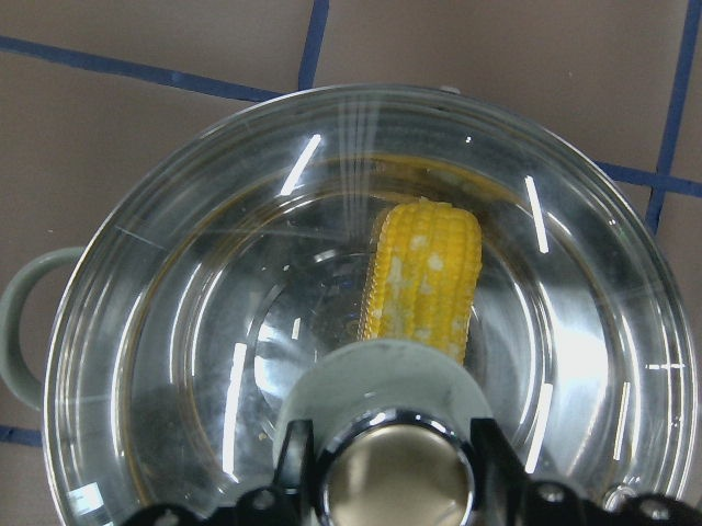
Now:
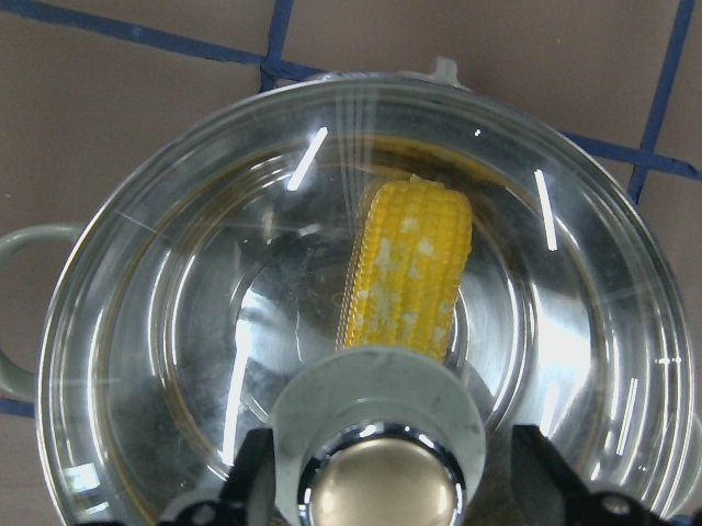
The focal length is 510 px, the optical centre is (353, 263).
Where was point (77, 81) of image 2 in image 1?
[121, 123]
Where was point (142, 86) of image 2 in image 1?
[179, 125]
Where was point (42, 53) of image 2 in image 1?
[90, 98]
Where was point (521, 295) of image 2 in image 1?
[540, 311]
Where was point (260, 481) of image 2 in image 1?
on the gripper
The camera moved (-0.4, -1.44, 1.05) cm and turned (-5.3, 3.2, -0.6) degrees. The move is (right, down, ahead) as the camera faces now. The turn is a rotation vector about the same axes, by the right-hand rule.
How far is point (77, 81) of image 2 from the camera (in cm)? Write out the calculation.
In image 1: (121, 123)
Lens distortion: small
Without the rotation = (121, 123) rotated by (5.3, -3.2, 0.6) degrees = (80, 63)
Parallax in y = 63 - 81 = -18 px
Pixels from centre = 63 - 263 = -200 px
Depth = (focal length × move down - pixels from centre × move ahead) / parallax = (510 × (-1.44) - (-200) × 1.05) / (-18) = (-734.4 - (-210)) / (-18) = -524.4 / (-18) = 29.1 cm
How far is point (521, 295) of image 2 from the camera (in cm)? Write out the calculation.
In image 1: (540, 311)
Lens distortion: small
Without the rotation = (540, 311) rotated by (5.3, -3.2, 0.6) degrees = (507, 265)
Parallax in y = 265 - 295 = -30 px
Pixels from centre = 265 - 263 = 2 px
Depth = (focal length × move down - pixels from centre × move ahead) / parallax = (510 × (-1.44) - 2 × 1.05) / (-30) = (-734.4 - 2.1) / (-30) = -736.5 / (-30) = 24.6 cm
